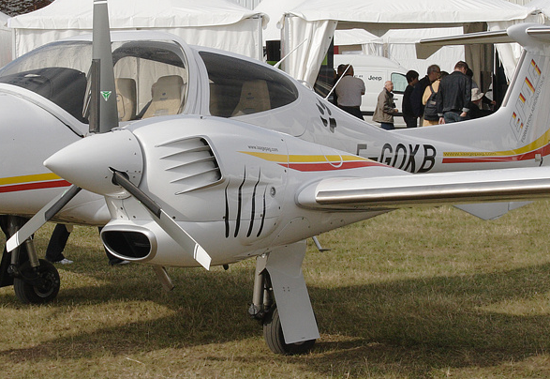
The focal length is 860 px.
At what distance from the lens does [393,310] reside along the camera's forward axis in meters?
7.34

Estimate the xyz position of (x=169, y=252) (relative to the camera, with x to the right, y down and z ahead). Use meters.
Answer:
(-0.61, 0.37, 4.98)

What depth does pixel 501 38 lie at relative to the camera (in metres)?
8.55

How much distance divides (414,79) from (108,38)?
485 inches

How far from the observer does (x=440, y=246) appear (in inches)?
399

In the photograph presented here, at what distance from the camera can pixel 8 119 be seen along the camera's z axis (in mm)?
5750

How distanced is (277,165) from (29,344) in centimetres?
233

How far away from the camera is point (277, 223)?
5404 millimetres

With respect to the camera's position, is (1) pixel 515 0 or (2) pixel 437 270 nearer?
(2) pixel 437 270

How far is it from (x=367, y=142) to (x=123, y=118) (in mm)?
2300

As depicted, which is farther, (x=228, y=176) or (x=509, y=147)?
(x=509, y=147)

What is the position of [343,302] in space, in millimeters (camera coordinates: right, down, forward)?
(585, 974, 7606)

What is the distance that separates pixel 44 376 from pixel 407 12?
10566 mm

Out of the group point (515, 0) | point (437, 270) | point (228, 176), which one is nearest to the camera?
point (228, 176)

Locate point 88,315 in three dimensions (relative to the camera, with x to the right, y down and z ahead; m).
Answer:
(-1.53, 1.03, 7.02)

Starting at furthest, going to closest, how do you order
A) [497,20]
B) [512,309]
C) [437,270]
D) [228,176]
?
[497,20] → [437,270] → [512,309] → [228,176]

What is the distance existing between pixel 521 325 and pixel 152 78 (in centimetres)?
344

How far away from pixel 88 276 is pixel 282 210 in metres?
3.67

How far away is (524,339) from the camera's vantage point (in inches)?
259

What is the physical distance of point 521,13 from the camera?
14593 millimetres

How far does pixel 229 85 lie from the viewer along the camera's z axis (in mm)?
6276

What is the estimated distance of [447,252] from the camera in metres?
9.79

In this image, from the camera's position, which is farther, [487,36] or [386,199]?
[487,36]
